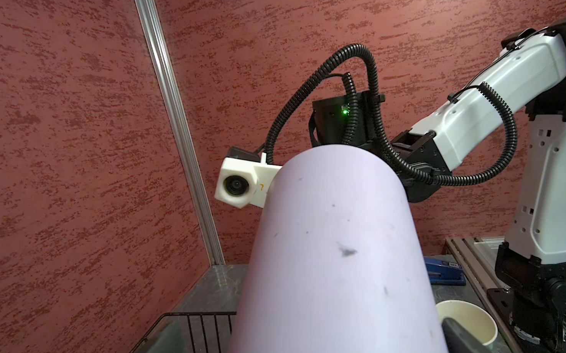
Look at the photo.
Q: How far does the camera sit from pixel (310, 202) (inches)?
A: Approx. 4.0 inches
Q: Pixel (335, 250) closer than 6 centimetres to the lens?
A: No
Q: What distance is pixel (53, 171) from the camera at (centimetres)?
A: Approx. 49.4 centimetres
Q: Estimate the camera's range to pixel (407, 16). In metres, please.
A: Approx. 0.598 metres
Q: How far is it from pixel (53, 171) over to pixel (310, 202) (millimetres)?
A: Approx. 564 millimetres
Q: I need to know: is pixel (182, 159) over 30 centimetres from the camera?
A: Yes
